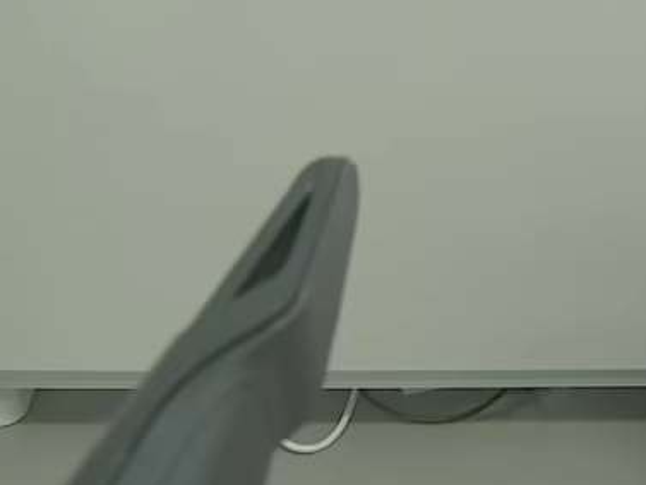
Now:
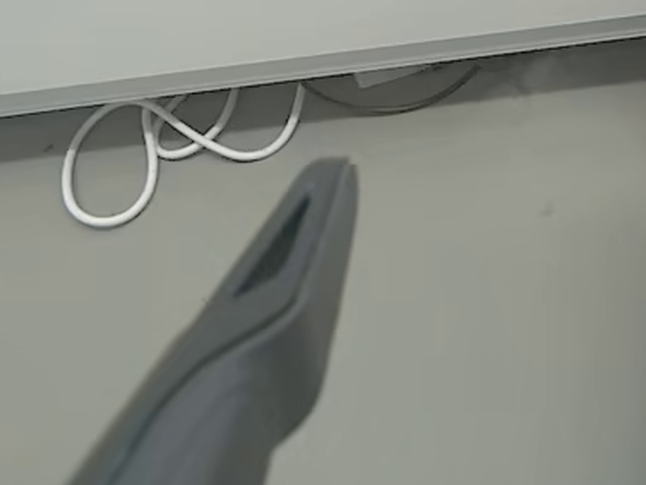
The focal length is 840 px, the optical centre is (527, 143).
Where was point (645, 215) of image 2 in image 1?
out of view
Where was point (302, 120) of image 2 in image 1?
[352, 420]
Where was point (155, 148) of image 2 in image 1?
hidden
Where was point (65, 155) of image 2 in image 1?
hidden
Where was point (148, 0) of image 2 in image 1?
hidden
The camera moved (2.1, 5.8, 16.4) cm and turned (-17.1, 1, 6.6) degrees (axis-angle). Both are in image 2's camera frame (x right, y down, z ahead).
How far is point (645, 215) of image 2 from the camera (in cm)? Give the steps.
Match in image 1: out of view, so can't triangulate
Depth by eye ≈ 62.0 cm
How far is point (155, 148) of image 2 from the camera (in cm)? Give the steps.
Match in image 1: hidden, so can't triangulate
Depth by eye ≈ 70.9 cm
